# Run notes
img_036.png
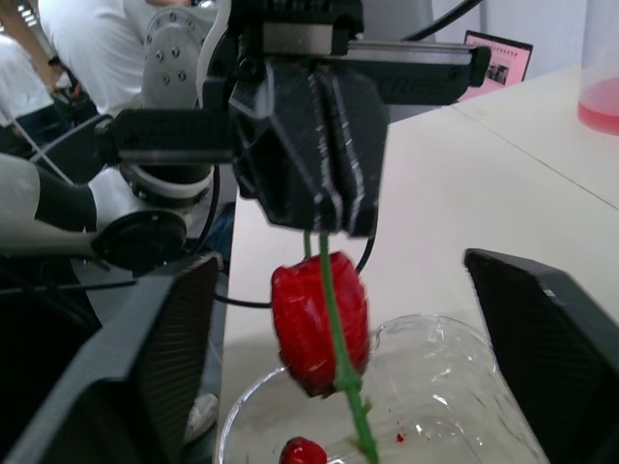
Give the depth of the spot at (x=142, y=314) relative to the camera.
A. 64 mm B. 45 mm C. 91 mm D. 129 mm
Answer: A
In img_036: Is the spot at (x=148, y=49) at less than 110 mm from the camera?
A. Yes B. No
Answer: B
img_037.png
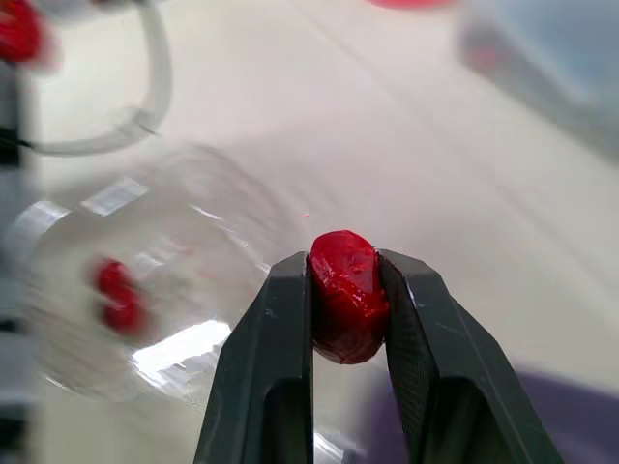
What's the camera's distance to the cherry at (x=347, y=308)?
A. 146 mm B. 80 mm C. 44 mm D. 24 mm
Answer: B
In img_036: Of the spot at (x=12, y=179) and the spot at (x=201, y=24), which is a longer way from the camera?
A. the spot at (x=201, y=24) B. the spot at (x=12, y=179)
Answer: B
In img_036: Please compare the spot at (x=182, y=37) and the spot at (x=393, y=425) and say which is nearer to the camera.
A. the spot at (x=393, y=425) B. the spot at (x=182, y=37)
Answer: B
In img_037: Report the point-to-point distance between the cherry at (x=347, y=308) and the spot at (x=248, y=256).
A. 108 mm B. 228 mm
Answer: B
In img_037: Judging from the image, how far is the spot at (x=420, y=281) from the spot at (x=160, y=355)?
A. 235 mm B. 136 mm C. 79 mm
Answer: A
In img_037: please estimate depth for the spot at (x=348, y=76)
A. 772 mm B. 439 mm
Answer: B
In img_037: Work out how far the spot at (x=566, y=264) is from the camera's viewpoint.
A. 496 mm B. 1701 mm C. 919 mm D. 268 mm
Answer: D
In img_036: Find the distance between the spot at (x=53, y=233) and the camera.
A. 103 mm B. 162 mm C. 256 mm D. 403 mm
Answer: C
